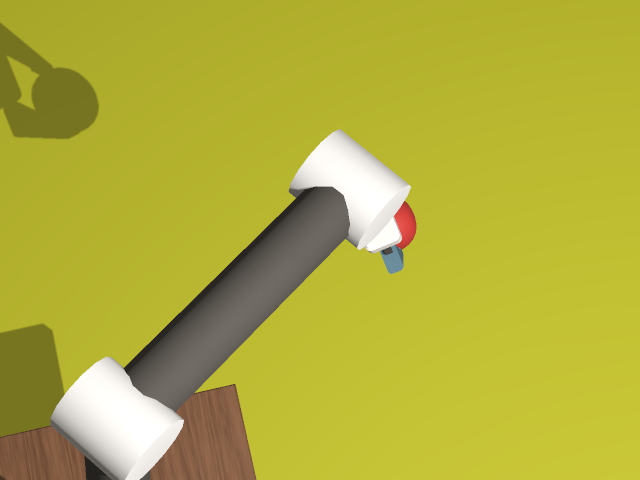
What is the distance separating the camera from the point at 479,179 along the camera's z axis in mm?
3194

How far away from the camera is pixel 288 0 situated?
10.807ft

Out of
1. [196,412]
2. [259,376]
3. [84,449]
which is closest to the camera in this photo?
[84,449]

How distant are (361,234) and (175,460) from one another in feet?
2.333

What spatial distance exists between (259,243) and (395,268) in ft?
0.886

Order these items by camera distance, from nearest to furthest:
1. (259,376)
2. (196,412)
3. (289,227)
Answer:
1. (289,227)
2. (196,412)
3. (259,376)

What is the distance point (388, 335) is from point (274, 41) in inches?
23.53

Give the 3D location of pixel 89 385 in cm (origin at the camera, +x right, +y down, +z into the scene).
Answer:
(-19.2, 12.1, 146.1)

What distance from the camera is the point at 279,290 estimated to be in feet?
5.086

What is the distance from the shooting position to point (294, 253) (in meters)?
1.558

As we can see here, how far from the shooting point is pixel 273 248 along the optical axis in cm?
155.5

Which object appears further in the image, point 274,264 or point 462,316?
point 462,316

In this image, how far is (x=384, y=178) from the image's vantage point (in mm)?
1596

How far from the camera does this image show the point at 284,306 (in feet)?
10.265

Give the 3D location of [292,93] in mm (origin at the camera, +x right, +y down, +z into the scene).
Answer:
(-51, -270, 3242)

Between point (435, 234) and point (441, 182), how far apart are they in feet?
0.326

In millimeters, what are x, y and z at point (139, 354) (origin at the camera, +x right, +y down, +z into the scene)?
(-155, 98, 1505)

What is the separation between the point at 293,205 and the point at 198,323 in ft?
0.499

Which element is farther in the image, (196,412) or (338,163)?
(196,412)

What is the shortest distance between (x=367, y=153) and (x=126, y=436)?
356 millimetres

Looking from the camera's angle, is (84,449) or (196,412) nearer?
(84,449)

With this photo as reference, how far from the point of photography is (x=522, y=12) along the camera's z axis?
3.285 meters

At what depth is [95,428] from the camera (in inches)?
57.30
